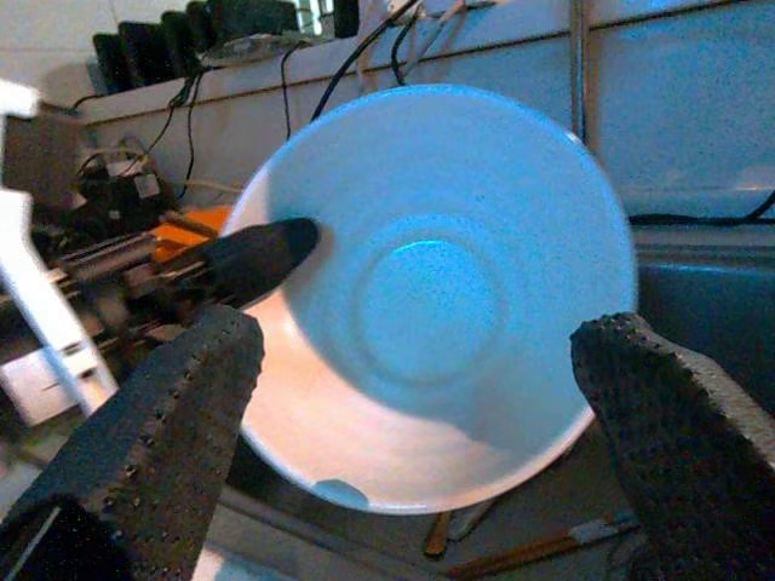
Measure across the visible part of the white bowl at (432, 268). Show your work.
Actual size: about 16.7 cm
Endpoints: (417, 87), (452, 507)
Size in the image = sqrt((452 - 417)^2 + (507 - 87)^2) = 421 px
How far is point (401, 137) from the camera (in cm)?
21.7
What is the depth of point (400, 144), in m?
0.219
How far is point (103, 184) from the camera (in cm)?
77.1
